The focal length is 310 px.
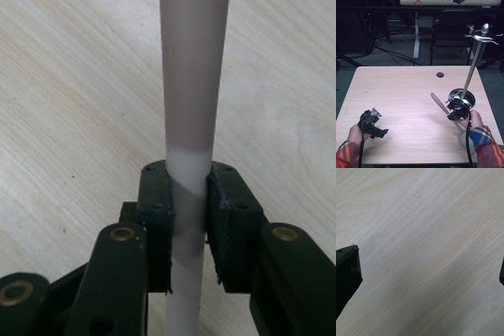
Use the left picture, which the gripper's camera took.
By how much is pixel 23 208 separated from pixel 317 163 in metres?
0.16

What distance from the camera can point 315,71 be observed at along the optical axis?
0.17m

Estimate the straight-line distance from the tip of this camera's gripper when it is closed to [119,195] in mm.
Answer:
61

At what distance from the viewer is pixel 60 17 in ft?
0.57

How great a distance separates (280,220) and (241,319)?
0.06 metres

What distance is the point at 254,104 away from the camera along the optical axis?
16.8 centimetres

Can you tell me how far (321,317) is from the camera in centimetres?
4.9

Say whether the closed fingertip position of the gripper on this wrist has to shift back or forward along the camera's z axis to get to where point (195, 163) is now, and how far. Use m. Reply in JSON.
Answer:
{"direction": "back", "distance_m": 0.029}

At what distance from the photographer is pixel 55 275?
0.528ft

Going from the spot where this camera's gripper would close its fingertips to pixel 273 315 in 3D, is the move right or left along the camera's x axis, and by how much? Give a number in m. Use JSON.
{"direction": "right", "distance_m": 0.017}

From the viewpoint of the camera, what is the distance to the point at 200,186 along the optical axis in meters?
0.09

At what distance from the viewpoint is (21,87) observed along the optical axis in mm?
167

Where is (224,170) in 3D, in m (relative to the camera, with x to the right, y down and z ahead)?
(0.017, 0.001, 0.093)

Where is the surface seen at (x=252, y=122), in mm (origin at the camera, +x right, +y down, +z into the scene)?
(46, -25, 168)

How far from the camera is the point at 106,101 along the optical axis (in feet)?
0.55

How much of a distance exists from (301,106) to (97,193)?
0.12 metres

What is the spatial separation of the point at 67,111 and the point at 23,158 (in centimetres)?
3.6

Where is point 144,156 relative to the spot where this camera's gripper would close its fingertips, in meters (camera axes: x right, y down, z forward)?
(-0.019, -0.013, 0.053)

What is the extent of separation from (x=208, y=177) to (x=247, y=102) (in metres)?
0.09

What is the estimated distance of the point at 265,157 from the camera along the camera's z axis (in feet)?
0.55

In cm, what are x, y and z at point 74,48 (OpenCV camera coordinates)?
(-5.3, -6.8, 17.1)

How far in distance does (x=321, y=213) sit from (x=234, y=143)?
2.36 inches
